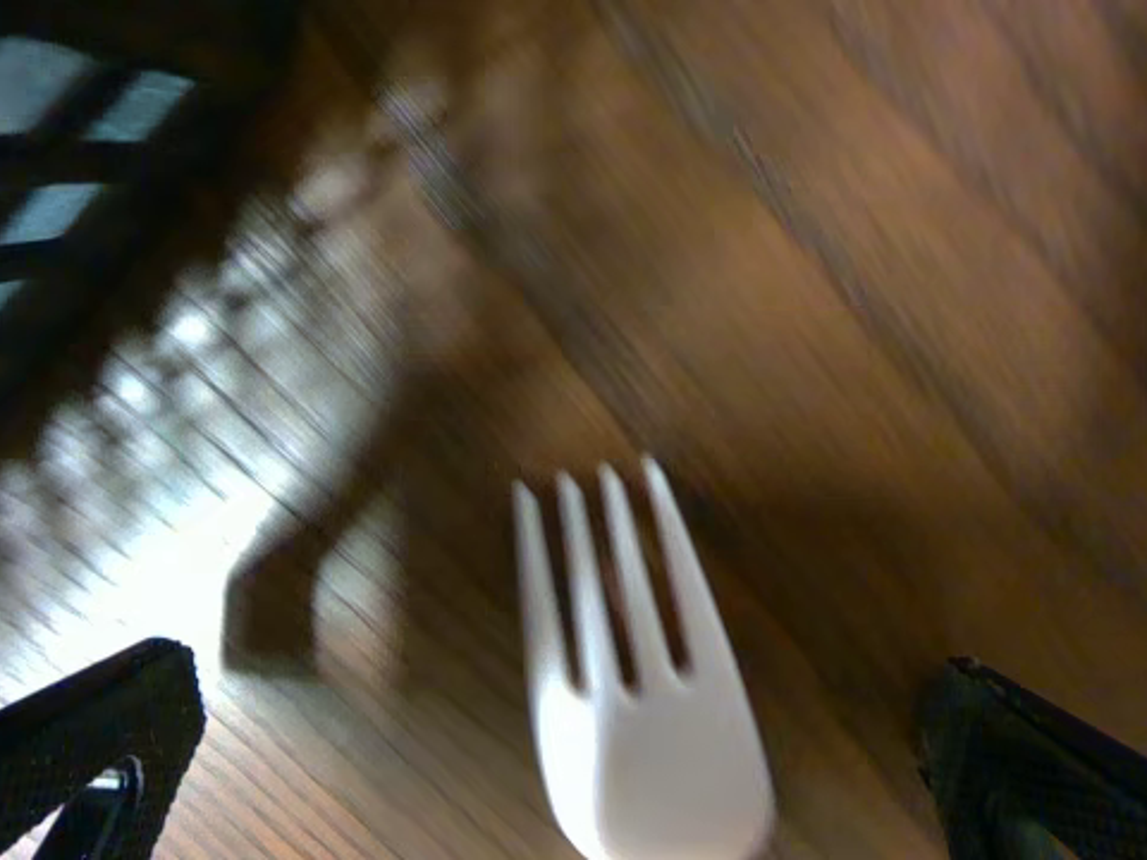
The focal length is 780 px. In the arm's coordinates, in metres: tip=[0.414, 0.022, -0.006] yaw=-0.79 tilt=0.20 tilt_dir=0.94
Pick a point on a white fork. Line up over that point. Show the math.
White fork: at (653, 768)
Where the gripper would land: (554, 695)
Error right in the image: about 0.012 m
Error up in the image: about -0.008 m
Image right, in the arm's axes = (cos(yaw), sin(yaw)) = (cos(-0.79), sin(-0.79)) = (0.704, -0.710)
Image up, in the arm's axes = (-sin(yaw), cos(yaw)) = (0.710, 0.704)
Move = error right * image right + error up * image up = 0.012 * (0.704, -0.710) + (-0.008) * (0.710, 0.704) = (0.003, -0.014) m
Goal = tip + move = (0.414, 0.022) + (0.003, -0.014) = (0.417, 0.008) m
Distance to move = sqrt(0.003^2 + (-0.014)^2) = 0.014 m
Lined up to begin with (within 0.02 m)? 0.014 < 0.02, so yes
